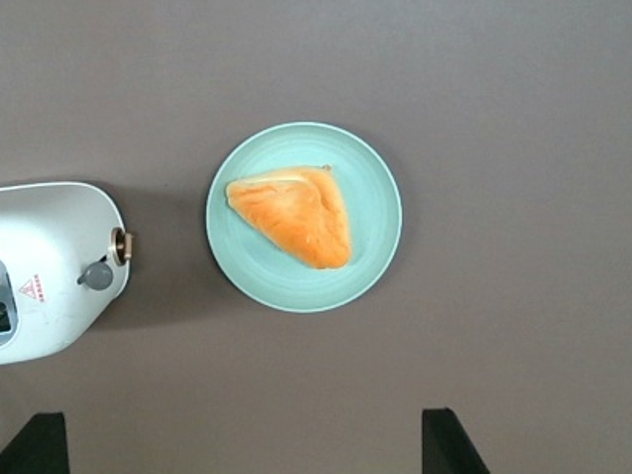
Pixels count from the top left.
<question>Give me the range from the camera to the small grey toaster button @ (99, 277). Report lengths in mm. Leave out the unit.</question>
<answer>496</answer>
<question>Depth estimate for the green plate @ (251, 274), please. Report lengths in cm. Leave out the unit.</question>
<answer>63.9</answer>
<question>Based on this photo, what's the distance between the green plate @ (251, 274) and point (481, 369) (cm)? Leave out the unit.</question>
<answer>27.9</answer>
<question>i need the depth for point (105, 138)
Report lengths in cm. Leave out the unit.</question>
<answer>61.3</answer>
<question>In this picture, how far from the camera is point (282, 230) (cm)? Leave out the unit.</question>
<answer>59.7</answer>
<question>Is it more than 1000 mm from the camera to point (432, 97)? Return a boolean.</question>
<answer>false</answer>
